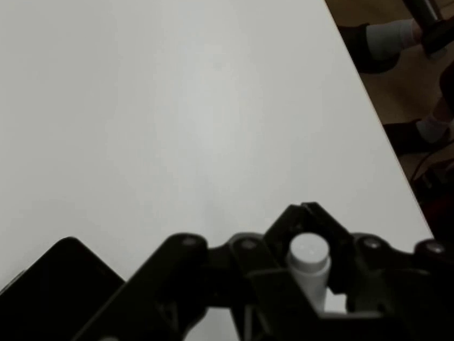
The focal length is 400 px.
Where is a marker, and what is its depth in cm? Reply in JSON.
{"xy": [309, 255], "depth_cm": 12.3}
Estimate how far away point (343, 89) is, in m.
0.37
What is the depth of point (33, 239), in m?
0.27
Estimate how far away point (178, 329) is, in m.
0.09
